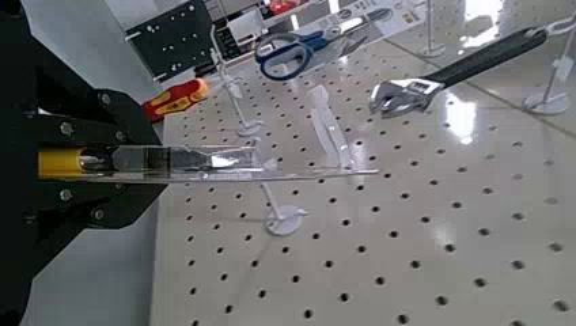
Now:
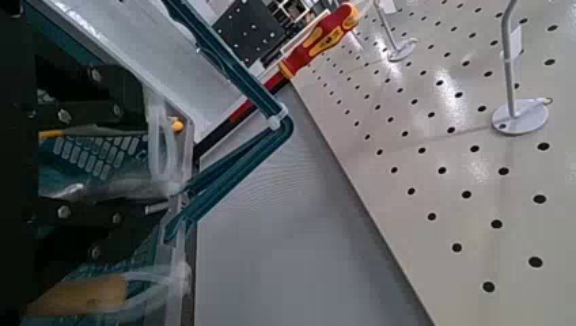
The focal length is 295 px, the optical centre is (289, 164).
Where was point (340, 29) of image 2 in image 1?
[187, 99]
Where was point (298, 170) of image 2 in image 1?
hidden
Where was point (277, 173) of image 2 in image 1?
hidden
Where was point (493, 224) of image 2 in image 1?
[226, 309]
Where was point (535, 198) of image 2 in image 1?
[259, 293]
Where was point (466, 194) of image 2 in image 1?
[224, 277]
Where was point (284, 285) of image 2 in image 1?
out of view
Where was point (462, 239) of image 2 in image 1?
[201, 318]
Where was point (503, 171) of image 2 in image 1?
[255, 263]
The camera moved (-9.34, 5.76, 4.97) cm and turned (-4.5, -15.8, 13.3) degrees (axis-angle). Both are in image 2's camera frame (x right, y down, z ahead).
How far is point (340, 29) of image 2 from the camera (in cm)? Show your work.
In image 1: (187, 99)
Lens distortion: small
Without the rotation = (187, 99) rotated by (4.5, 15.8, -13.3) degrees = (256, 94)
Shift in x = 256 - 340 = -84 px
Pixels from centre = 256 - 289 = -33 px
Depth = (focal length × move right - pixels from centre × move ahead) / shift = (295 × (-9.34) - (-33) × 4.97) / (-84) = (-2755.3 - (-164.01)) / (-84) = -2591.29 / (-84) = 30.8 cm
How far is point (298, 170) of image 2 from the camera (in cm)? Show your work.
In image 1: hidden, so can't triangulate
Depth ≈ 39.9 cm
